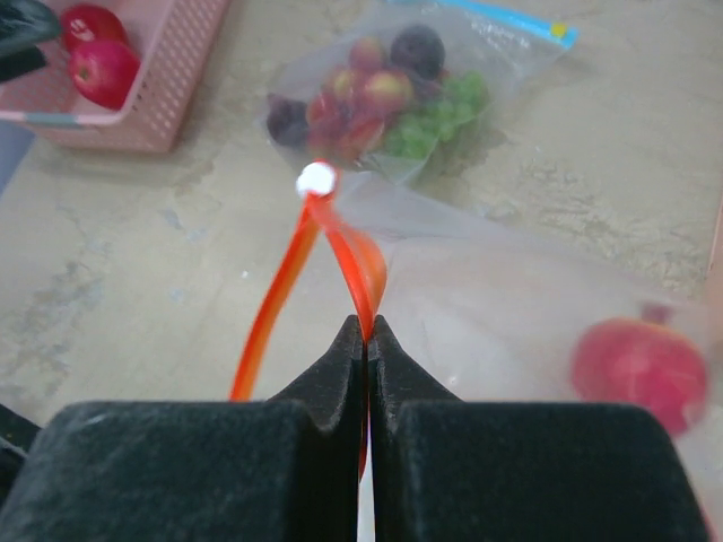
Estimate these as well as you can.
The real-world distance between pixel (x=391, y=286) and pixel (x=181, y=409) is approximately 0.384 meters.
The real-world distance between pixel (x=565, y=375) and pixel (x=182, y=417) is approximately 0.373 meters.
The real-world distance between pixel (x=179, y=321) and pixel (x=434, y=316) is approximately 0.266 meters.
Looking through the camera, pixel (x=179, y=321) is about 0.464 meters away.
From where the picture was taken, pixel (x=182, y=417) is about 0.034 meters away.
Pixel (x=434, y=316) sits 0.399 meters from the camera.
